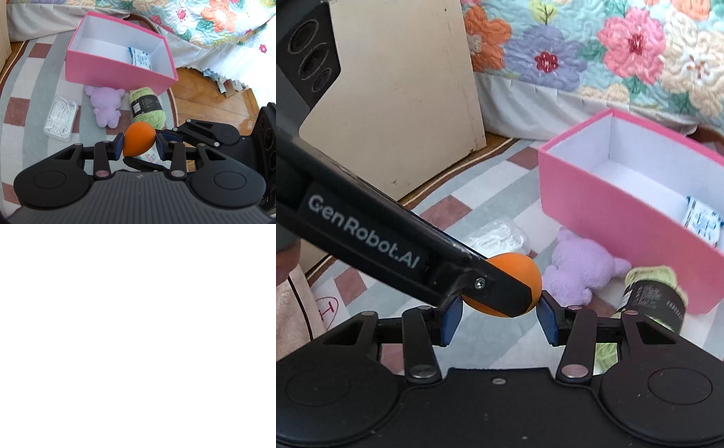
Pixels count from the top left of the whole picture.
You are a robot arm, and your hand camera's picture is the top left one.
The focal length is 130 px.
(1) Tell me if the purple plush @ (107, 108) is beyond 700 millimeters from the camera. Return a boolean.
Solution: False
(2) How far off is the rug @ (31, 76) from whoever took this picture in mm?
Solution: ~244 millimeters.
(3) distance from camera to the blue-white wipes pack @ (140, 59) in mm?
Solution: ~427 millimeters.
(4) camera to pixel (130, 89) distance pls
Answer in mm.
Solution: ~353 millimeters.
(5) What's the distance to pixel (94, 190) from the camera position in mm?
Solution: ~48 millimeters.
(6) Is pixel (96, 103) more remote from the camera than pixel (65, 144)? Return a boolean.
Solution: True
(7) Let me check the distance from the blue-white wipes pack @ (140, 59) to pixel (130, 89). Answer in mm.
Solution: ~141 millimeters.
